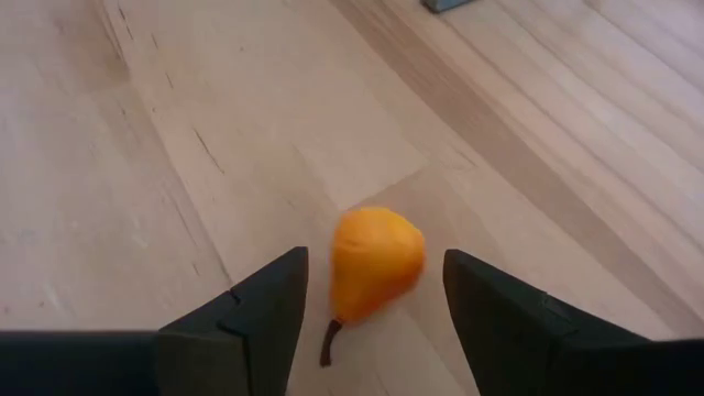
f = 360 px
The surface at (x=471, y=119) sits 16.7 cm from the camera.
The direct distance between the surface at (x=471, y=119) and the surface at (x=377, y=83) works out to 4.8 cm.
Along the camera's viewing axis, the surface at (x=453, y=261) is 9.8 cm out.
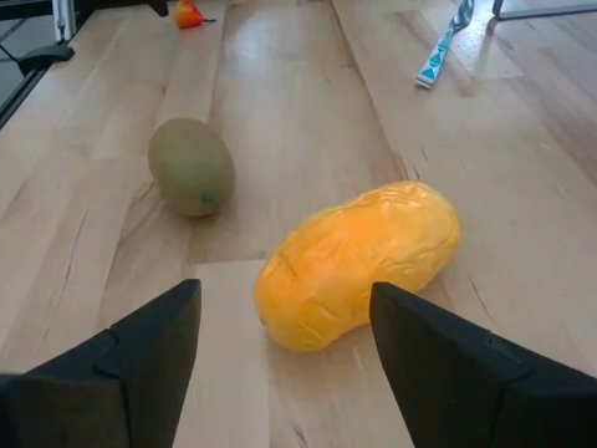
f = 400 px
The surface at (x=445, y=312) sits 8.8 cm from the camera.
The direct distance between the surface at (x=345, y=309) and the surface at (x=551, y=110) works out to 26.6 cm.
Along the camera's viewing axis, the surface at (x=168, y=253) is 23.4 cm out.
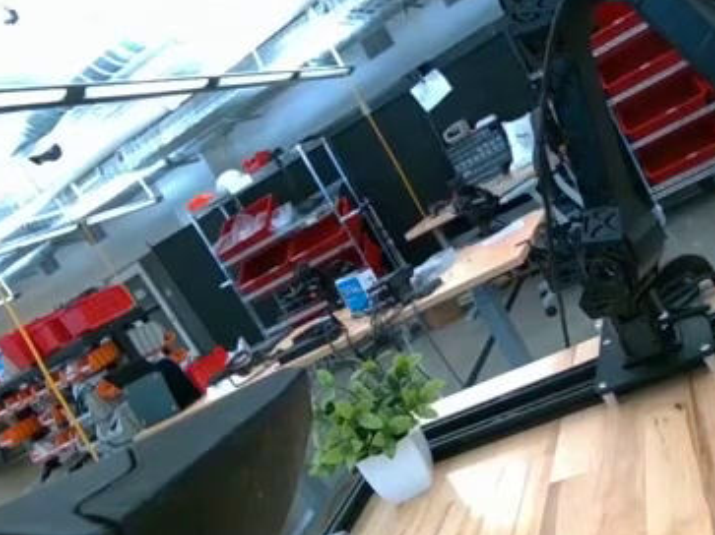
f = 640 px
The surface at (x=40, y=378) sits 320.8 cm from the camera.
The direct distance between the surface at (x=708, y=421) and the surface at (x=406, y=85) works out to 456.8 cm.
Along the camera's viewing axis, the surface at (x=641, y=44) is 385.8 cm out.
